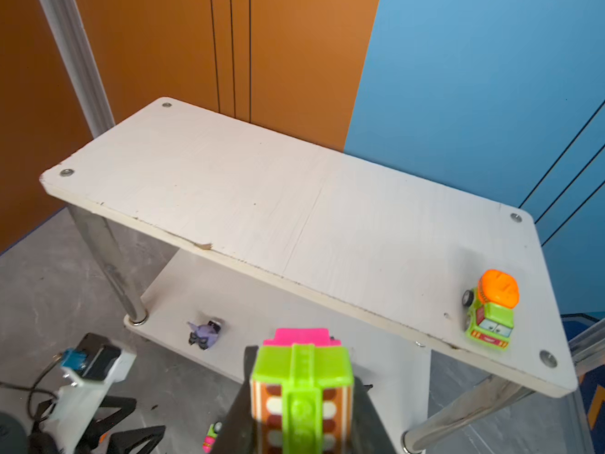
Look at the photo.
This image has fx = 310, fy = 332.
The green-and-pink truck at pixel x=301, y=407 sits 6.6 cm from the camera.
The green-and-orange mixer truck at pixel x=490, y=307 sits 23.2 cm from the camera.
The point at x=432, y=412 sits 54.2 cm from the camera.
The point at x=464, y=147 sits 50.2 cm from the camera.
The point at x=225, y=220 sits 29.6 cm from the camera.
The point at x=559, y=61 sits 39.0 cm from the camera.
